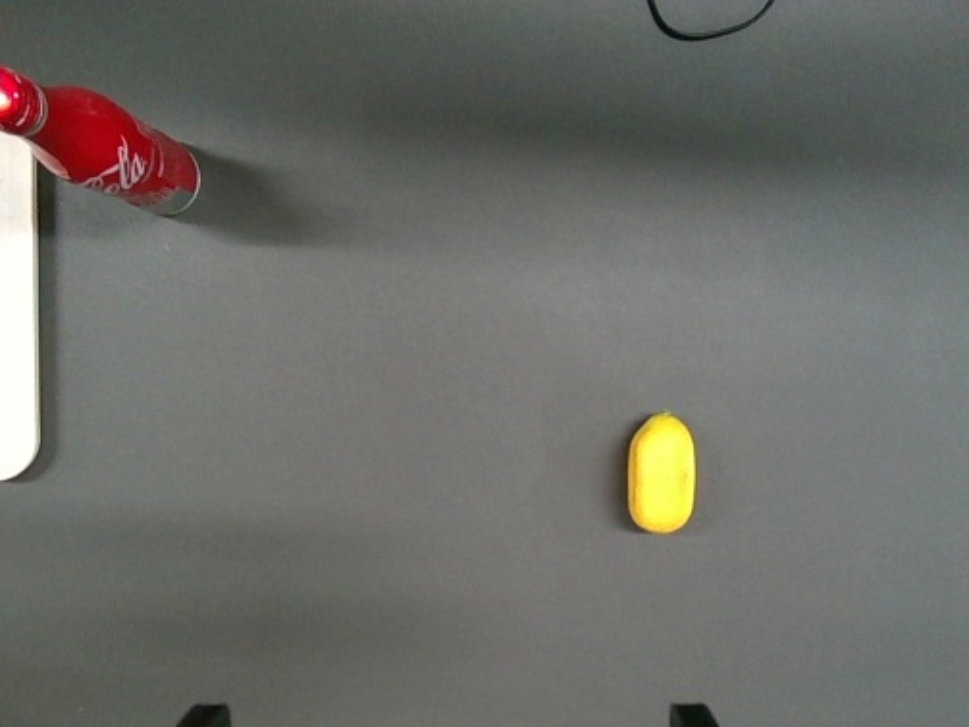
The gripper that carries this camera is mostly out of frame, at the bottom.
For the fingers to line up with the bottle, the hand should shift 209 millimeters left.
For the fingertips to be even with the bottle, the arm must advance 262 millimeters.
For pointing at the bottle, the required shift in the wrist image is up.
